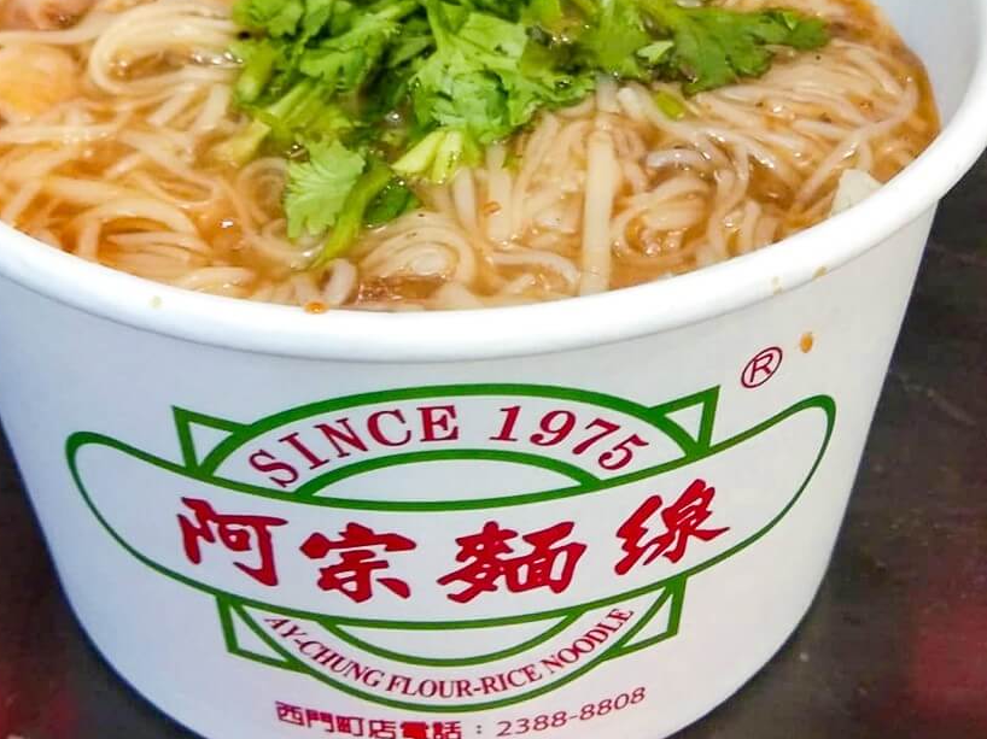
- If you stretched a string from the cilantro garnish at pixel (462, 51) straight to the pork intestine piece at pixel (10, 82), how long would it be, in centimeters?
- 6 cm
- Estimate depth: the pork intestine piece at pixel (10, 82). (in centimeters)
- 24 cm
